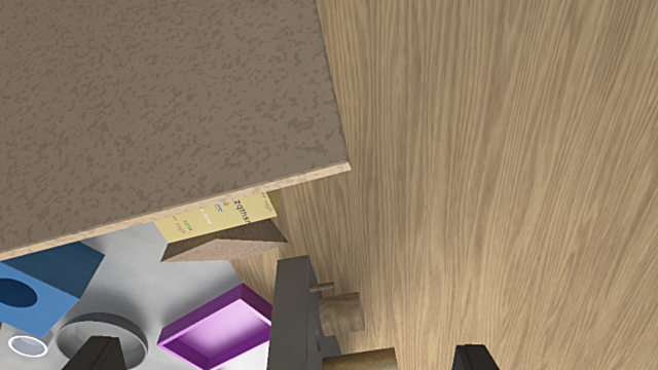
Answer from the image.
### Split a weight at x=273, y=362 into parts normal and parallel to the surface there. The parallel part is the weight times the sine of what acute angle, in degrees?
90

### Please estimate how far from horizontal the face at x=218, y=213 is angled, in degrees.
0

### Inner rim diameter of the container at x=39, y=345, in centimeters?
3

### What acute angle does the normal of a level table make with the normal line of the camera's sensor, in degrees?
35

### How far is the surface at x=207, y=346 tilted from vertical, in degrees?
90

